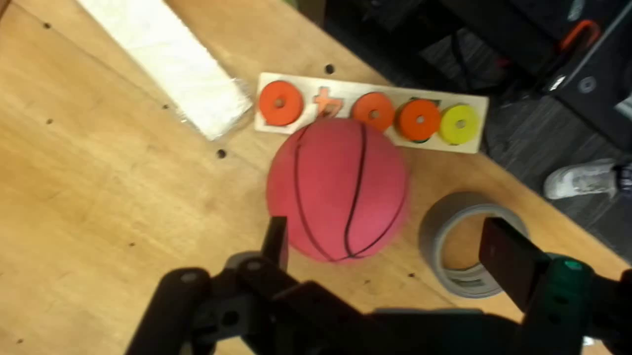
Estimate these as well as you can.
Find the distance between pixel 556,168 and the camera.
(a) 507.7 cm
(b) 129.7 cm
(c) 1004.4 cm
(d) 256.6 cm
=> b
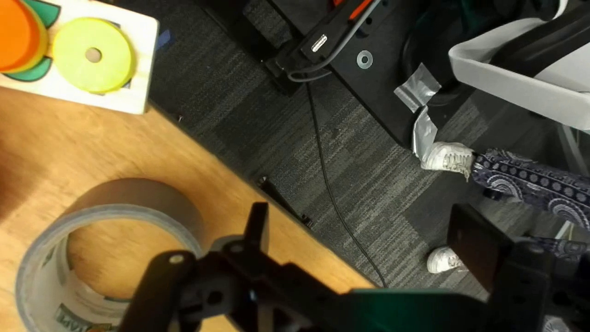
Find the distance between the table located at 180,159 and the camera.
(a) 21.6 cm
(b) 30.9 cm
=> a
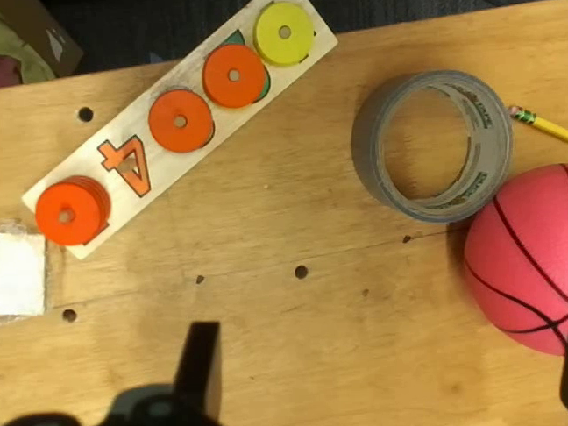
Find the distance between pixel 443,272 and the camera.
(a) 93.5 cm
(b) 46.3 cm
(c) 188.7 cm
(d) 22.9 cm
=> b
